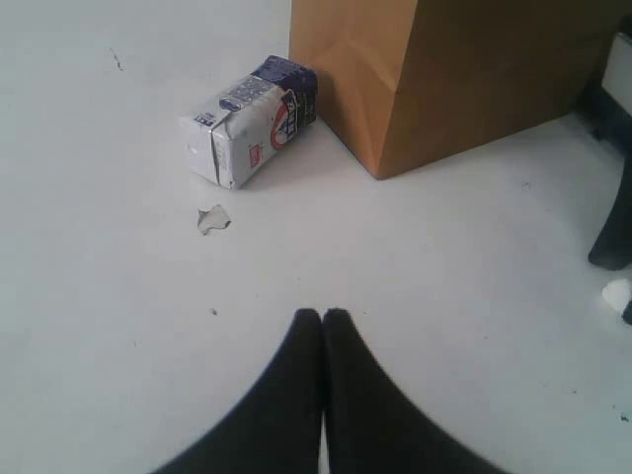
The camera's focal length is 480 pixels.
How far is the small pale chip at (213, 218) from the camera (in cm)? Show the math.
Physical size: about 1.9 cm
Edge pixels: (197, 223), (227, 215)
Apparent size = sqrt((227 - 197)^2 + (223 - 215)^2) = 31 px
Depth = focal length * physical size / apparent size = 480 * 1.9 / 31 = 29.4 cm
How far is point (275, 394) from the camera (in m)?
0.080
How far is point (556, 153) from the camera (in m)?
0.388
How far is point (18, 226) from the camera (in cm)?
29.4
